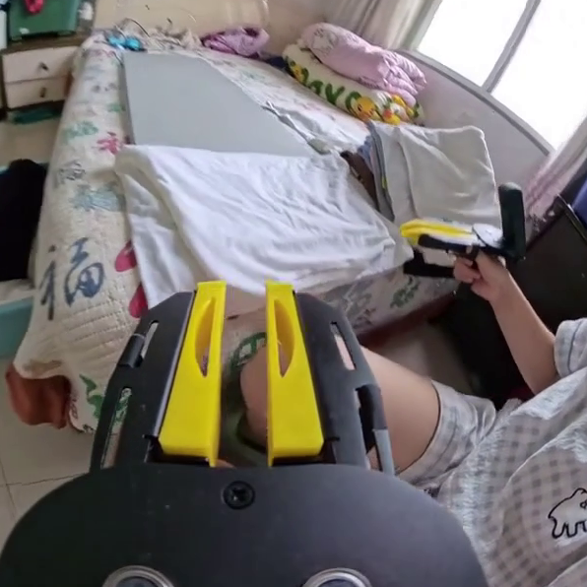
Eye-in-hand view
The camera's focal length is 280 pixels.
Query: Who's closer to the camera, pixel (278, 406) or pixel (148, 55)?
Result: Pixel (278, 406)
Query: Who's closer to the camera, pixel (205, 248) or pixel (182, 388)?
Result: Pixel (182, 388)
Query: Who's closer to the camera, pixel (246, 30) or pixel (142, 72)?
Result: Pixel (142, 72)
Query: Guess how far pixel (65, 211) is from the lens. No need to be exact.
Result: Around 31 centimeters
